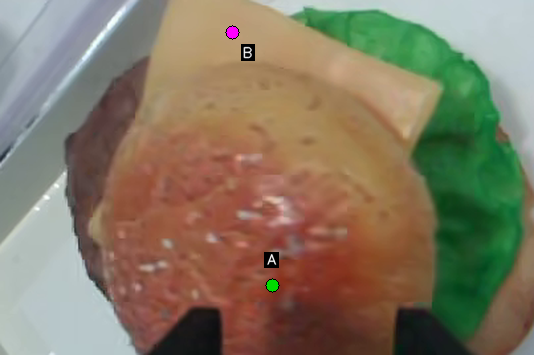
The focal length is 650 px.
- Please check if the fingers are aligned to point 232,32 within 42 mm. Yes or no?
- No
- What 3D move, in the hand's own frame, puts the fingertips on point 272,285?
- 7 mm to the left; 9 mm up; 9 mm forward
